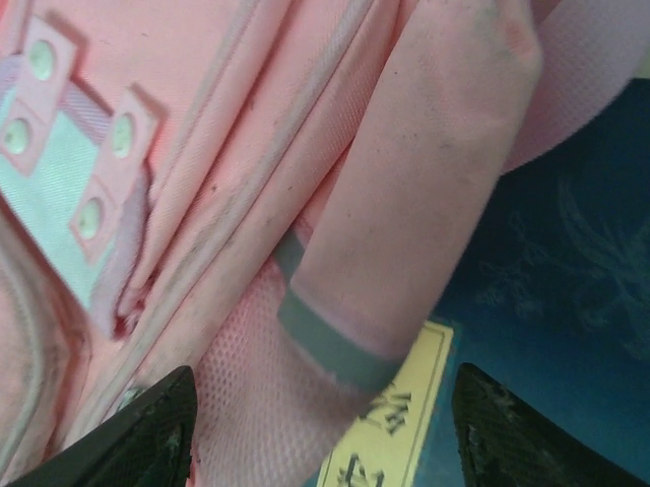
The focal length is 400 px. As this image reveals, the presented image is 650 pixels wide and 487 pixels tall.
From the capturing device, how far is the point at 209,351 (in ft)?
0.43

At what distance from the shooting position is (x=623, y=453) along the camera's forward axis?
104 millimetres

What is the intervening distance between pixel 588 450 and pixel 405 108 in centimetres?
7.1

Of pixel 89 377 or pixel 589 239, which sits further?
pixel 89 377

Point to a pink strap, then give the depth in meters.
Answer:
[427,203], 0.088 meters

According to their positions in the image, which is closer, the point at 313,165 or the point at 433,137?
the point at 433,137

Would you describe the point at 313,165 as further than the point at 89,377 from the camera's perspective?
No

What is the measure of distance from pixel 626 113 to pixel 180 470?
0.15 meters

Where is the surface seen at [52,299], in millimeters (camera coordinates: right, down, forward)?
(-109, 23, 156)

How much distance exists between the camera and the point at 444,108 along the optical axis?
85 mm

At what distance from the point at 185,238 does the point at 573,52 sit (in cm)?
12.1

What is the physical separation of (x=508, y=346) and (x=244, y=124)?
0.10 m

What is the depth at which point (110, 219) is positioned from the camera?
5.35 inches

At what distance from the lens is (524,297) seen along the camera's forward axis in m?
0.11

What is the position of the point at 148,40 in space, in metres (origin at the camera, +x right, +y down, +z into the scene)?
(-0.061, -0.069, 0.134)

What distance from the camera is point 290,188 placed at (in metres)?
0.11

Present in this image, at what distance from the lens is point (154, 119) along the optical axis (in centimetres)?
12.7

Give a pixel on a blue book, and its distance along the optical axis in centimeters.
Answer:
(569,305), 10.9 centimeters

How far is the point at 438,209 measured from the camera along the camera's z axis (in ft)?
0.29
